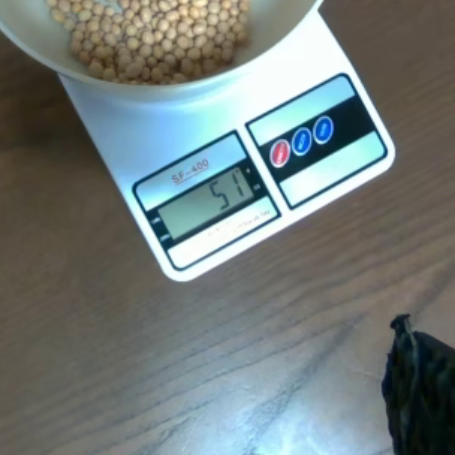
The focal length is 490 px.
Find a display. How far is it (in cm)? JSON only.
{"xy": [225, 193], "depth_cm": 27.2}
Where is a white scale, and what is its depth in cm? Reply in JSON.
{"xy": [231, 162], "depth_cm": 27.3}
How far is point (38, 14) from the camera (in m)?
0.25
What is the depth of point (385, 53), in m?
0.30
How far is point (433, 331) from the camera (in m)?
0.28
